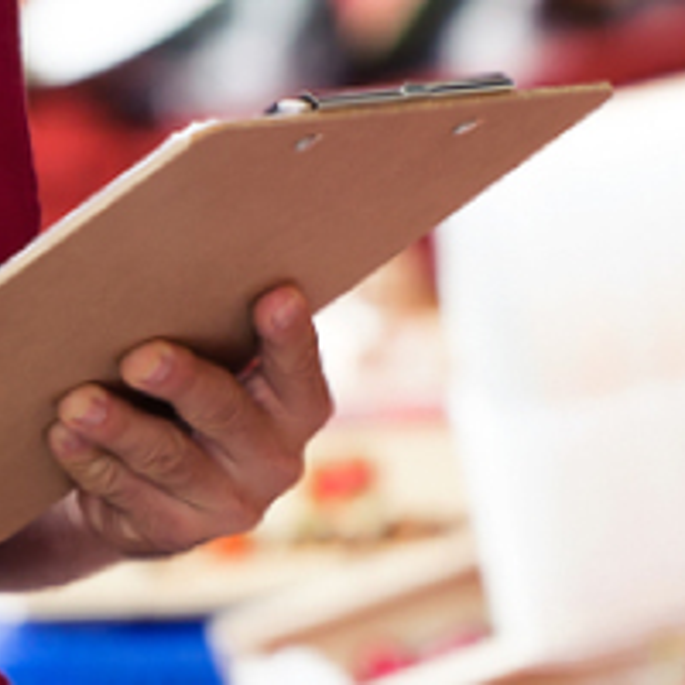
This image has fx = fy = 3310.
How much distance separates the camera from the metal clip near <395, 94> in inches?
around 39.0 inches
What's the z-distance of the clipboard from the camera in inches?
around 41.2 inches
